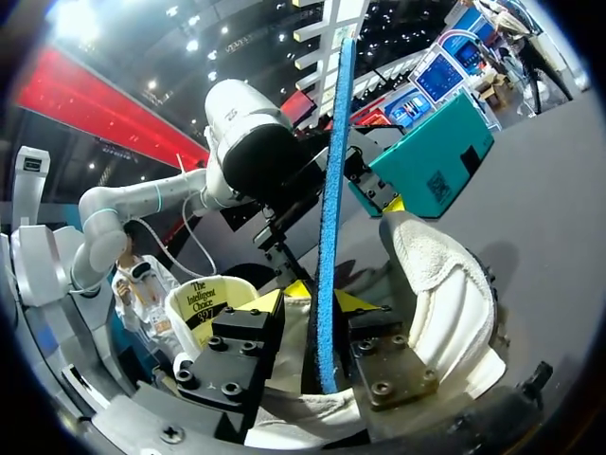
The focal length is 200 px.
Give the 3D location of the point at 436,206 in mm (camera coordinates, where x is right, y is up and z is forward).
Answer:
(218, 21, 287)

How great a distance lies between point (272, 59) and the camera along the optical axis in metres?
4.23

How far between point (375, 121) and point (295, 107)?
9.248ft

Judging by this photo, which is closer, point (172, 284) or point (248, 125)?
point (248, 125)

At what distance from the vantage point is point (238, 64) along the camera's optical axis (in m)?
3.90

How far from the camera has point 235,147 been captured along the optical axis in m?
0.13

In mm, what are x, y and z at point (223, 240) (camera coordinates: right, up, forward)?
(-1150, -301, 2597)

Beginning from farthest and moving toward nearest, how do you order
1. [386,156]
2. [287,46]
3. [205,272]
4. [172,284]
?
[287,46]
[205,272]
[172,284]
[386,156]

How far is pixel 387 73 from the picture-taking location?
19.046ft

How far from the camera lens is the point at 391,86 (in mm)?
6109

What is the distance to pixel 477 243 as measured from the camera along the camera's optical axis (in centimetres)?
16.8

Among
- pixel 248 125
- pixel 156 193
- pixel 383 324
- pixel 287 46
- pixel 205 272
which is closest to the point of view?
pixel 383 324

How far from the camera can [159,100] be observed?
11.213 ft

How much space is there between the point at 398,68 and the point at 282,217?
875.2cm

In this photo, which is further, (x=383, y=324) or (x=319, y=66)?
(x=319, y=66)

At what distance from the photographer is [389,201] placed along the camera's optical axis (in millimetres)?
145

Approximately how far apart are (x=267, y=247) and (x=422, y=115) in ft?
25.06

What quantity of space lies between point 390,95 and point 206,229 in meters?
7.41

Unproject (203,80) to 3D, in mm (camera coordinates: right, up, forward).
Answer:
(-2684, 3557, 3751)

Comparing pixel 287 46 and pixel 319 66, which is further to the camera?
pixel 319 66

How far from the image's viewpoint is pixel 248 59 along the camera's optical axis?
3.88 m

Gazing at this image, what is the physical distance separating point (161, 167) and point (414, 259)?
628.5 cm
